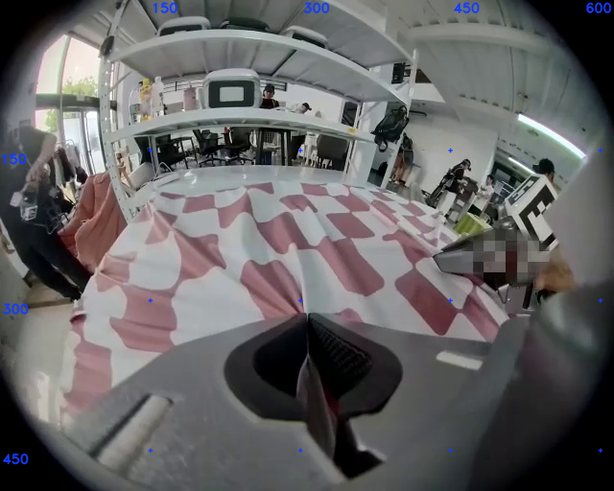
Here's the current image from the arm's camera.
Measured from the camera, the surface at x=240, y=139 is 2.84m away.
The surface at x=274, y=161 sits 2.99m from the camera.
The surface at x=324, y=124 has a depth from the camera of 0.71m.
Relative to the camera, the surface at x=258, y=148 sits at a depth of 1.57m.
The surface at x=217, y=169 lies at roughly 0.95m from the camera.
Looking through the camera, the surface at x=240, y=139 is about 2.86m away.
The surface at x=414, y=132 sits 3.18m from the camera.
